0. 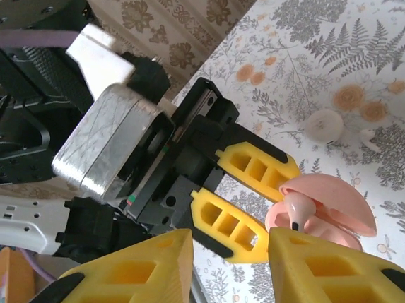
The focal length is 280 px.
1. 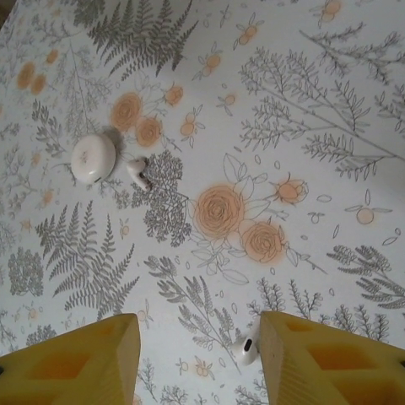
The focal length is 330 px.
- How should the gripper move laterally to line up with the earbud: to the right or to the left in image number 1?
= left
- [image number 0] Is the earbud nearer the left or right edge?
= right
